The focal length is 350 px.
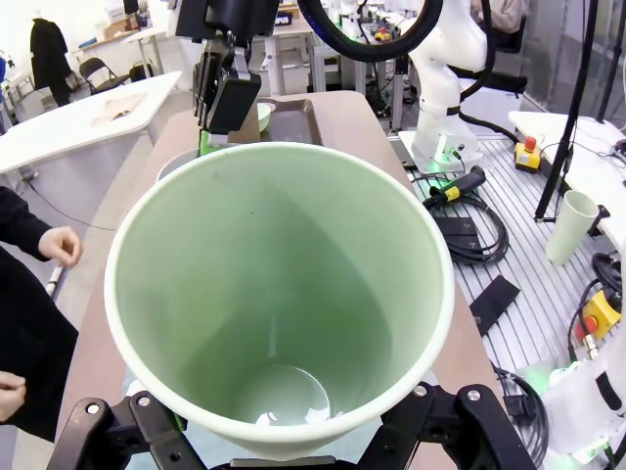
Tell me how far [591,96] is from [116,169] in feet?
13.707

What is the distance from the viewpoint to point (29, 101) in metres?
3.591

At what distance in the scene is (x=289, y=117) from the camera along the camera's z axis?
2.979ft

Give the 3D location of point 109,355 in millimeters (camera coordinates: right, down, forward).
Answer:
(-288, 166, 448)

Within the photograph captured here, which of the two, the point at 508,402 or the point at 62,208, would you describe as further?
the point at 62,208

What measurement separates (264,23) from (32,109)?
211.62 inches

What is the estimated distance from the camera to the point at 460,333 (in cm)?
43.7

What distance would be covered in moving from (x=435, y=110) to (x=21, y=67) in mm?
5359

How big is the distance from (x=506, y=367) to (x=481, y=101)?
82.34 inches

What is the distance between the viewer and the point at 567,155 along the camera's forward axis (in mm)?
550

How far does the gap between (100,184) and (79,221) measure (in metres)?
0.436

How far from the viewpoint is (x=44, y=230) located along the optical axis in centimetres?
55.9

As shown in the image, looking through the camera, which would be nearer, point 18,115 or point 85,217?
point 85,217

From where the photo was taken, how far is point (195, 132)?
0.901 metres

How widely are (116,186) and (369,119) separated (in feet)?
7.257

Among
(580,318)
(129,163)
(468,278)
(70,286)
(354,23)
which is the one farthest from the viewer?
(129,163)

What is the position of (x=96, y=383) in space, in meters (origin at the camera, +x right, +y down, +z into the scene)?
(-0.296, 0.199, 0.416)

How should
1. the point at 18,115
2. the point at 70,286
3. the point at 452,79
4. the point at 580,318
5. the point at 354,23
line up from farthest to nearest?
the point at 18,115 → the point at 354,23 → the point at 70,286 → the point at 452,79 → the point at 580,318

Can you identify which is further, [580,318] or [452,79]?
[452,79]

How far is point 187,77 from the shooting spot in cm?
351.0

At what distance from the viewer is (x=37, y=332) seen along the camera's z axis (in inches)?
21.97

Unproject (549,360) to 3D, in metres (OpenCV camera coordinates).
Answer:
(0.445, 0.215, 0.516)

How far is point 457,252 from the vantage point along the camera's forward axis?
706mm
